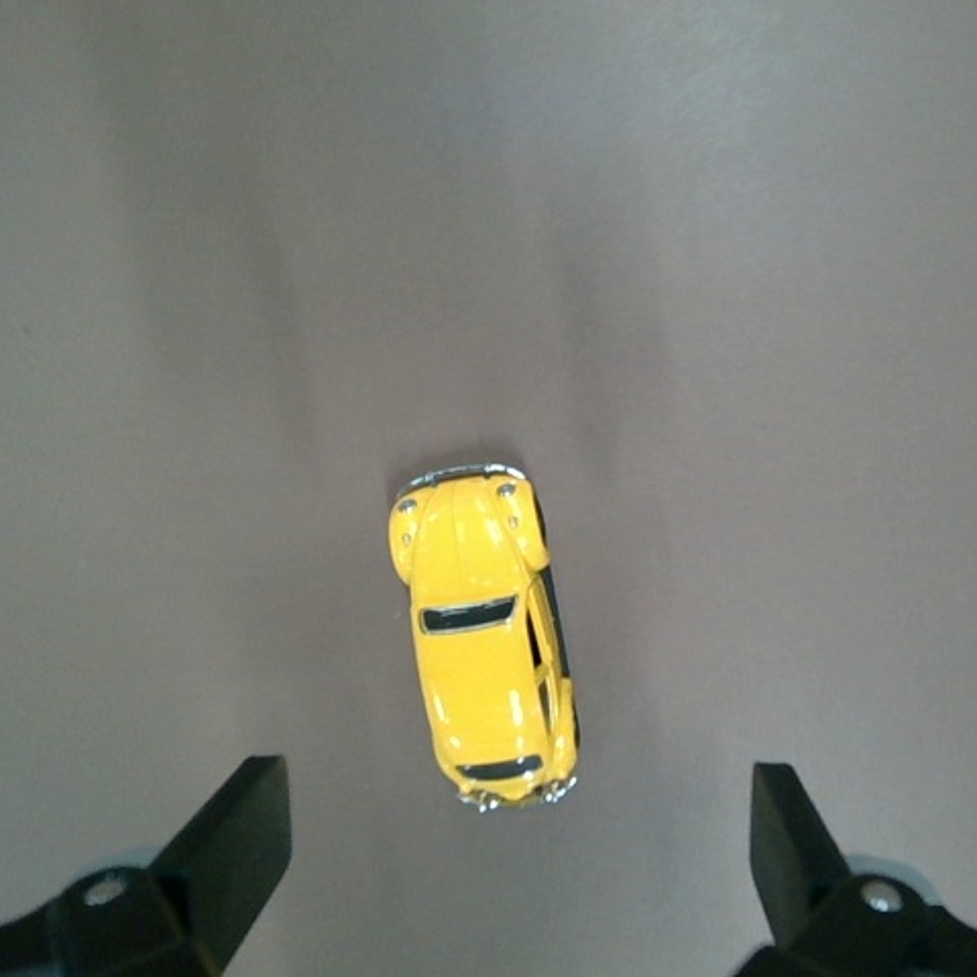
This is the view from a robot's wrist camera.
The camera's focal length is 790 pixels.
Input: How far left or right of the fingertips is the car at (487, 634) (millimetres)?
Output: left 15mm
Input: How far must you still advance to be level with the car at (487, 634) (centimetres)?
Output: 6.7cm
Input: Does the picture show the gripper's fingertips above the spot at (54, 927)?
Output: yes
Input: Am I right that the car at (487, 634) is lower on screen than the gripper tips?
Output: no
